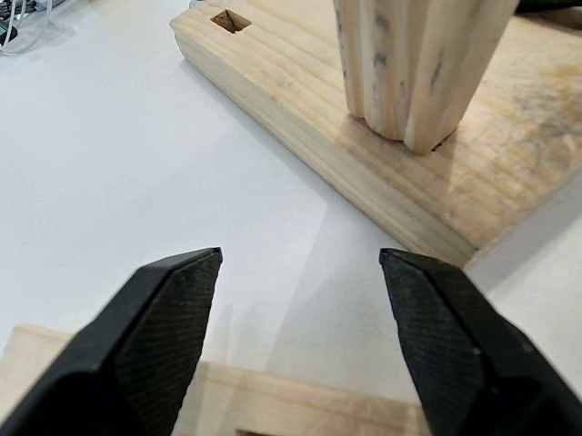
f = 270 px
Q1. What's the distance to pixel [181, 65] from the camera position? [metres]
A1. I'd say 0.219m.

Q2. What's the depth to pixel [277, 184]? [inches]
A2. About 5.8in.

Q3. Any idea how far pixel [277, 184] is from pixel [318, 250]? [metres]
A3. Just about 0.045m.

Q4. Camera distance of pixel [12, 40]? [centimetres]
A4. Around 38.5cm.

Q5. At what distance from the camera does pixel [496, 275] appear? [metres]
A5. Depth: 0.110m.

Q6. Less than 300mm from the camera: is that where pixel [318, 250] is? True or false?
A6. true

